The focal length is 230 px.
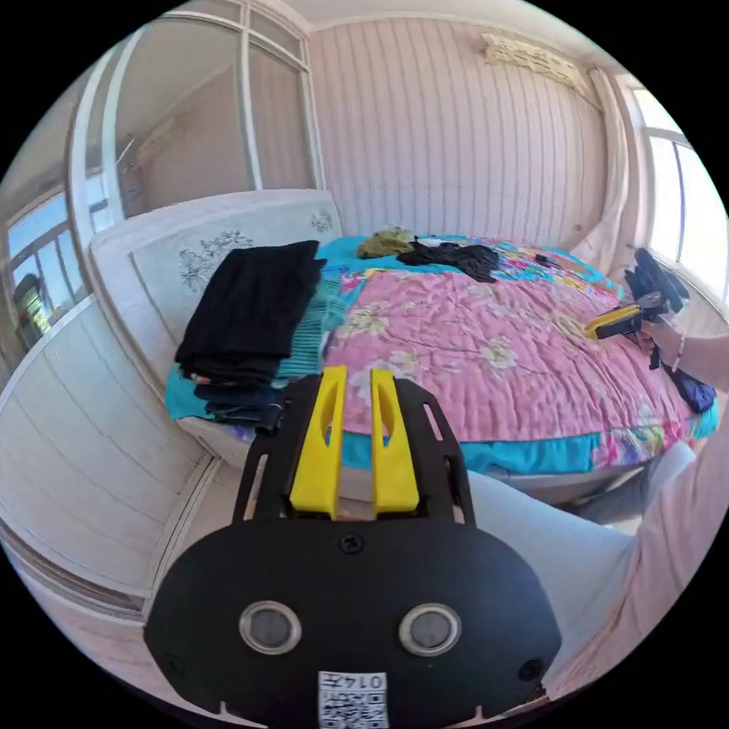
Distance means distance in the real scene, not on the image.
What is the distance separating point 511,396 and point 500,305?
18.75 inches

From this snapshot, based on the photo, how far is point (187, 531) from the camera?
2.561ft

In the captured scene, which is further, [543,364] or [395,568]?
[543,364]

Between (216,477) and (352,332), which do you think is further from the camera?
(216,477)

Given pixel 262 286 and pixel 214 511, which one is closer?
pixel 262 286

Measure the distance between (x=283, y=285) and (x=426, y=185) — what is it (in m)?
1.826

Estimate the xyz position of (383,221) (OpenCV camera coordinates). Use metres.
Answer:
(0.171, -1.279, 1.772)

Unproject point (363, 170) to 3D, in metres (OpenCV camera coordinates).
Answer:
(-0.004, -1.610, 1.463)

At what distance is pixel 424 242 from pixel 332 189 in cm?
95.4

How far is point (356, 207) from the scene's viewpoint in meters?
1.699

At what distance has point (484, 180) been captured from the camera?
1.349 metres

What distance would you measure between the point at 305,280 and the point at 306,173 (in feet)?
5.158

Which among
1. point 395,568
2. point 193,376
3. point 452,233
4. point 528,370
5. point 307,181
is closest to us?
point 395,568

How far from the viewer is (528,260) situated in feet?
3.974

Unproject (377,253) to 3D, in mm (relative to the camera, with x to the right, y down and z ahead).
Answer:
(85, -699, 1324)

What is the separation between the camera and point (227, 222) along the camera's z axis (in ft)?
2.622

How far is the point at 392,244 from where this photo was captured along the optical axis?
1389 mm

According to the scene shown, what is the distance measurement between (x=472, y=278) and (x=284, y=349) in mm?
968

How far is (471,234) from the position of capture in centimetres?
171.4

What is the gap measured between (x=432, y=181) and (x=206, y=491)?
270.8 centimetres

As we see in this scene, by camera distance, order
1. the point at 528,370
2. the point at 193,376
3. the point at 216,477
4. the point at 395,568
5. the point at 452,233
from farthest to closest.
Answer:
the point at 452,233 > the point at 216,477 > the point at 528,370 > the point at 193,376 > the point at 395,568

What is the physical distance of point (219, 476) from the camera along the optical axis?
1038mm

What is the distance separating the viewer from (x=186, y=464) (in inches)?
34.86
